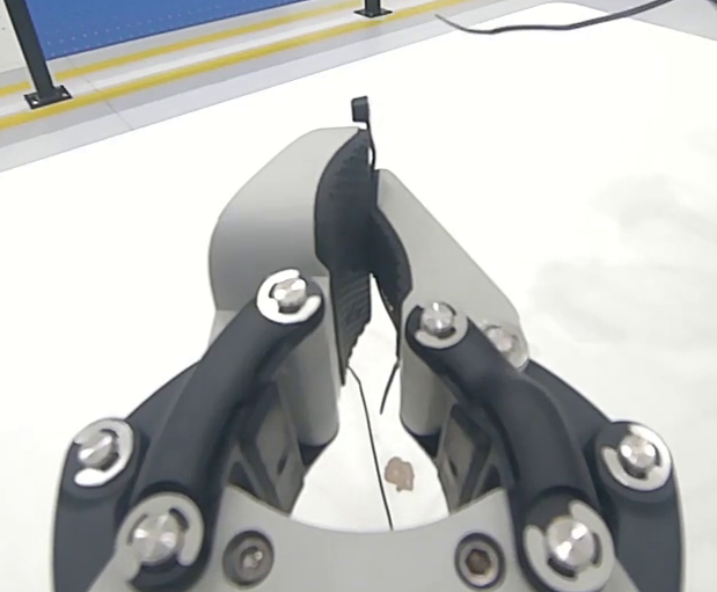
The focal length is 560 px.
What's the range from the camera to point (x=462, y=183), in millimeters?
373 millimeters
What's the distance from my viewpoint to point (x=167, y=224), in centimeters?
35.6 centimeters
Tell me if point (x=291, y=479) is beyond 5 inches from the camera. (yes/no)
No
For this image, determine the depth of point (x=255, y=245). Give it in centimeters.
10.6 centimeters
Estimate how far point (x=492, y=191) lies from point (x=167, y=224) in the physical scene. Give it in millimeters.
215 millimeters
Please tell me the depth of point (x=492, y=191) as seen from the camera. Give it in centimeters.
36.5 centimeters
